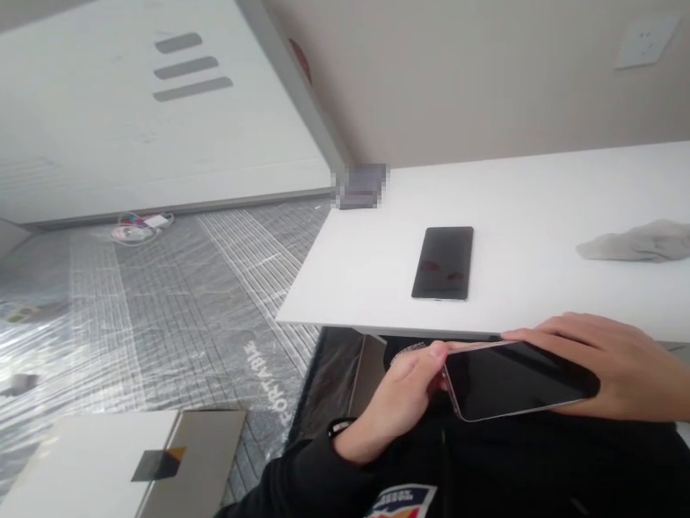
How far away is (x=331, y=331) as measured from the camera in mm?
582

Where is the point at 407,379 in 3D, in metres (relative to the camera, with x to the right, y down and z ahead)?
(0.051, 0.131, 0.211)

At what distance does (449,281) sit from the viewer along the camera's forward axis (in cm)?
33.5

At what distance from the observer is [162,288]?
91.5 centimetres

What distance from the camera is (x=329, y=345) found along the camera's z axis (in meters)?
0.570

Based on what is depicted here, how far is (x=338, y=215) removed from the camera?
1.824 ft

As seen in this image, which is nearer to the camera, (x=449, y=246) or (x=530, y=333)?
(x=530, y=333)

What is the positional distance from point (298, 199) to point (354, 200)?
47.7 centimetres

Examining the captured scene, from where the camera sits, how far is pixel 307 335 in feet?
1.900

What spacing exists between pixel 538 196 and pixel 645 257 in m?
0.186

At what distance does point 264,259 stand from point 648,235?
80.8 cm

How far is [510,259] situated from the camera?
13.32 inches

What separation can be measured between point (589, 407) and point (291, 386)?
0.469 m

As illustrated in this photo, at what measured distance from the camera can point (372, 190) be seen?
0.554m

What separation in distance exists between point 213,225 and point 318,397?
832mm

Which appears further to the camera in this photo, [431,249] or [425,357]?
[431,249]

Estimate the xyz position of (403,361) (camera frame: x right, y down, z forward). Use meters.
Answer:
(0.051, 0.121, 0.232)

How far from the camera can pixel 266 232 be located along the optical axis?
36.56 inches

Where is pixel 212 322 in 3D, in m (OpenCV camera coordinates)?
(-0.300, 0.203, 0.730)

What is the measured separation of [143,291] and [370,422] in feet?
3.010
